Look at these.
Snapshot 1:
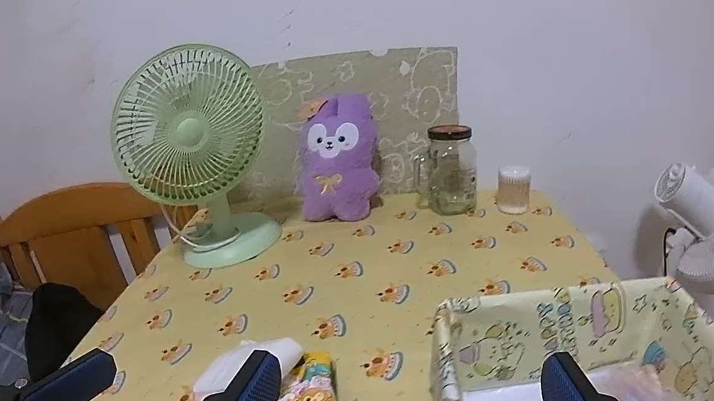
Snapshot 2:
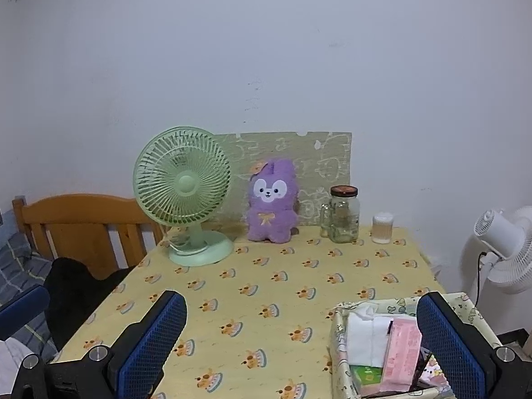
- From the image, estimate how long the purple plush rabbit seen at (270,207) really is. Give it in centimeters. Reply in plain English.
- In real life, the purple plush rabbit seen at (270,207) is about 22.7 cm long.
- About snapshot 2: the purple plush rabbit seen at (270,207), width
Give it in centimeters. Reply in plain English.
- From the image, the width of the purple plush rabbit seen at (270,207) is estimated at 13.0 cm.
